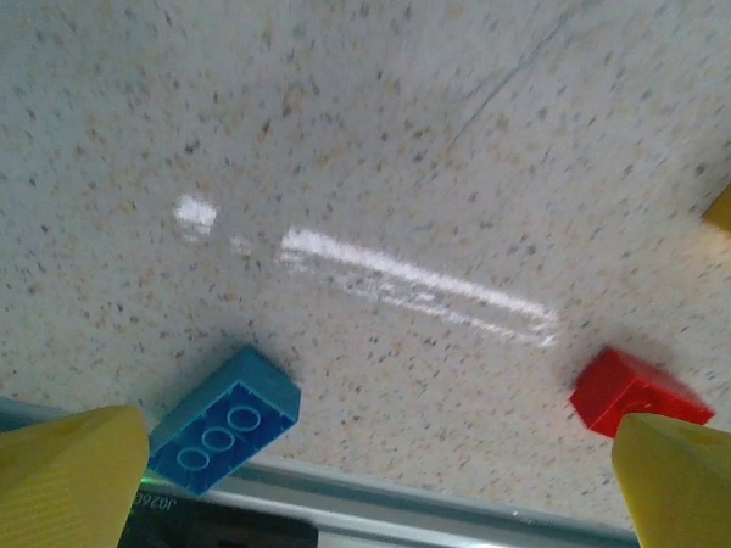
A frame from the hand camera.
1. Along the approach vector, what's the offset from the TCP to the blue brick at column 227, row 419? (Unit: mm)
That'd be 70mm.
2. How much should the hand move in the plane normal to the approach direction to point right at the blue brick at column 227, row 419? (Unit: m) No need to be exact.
The gripper should go 0.06m left and 0.07m down.
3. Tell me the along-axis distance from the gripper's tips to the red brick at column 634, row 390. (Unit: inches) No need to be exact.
Roughly 3in.
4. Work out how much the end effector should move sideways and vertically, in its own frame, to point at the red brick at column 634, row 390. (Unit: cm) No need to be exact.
You'd move 11cm right and 6cm down.
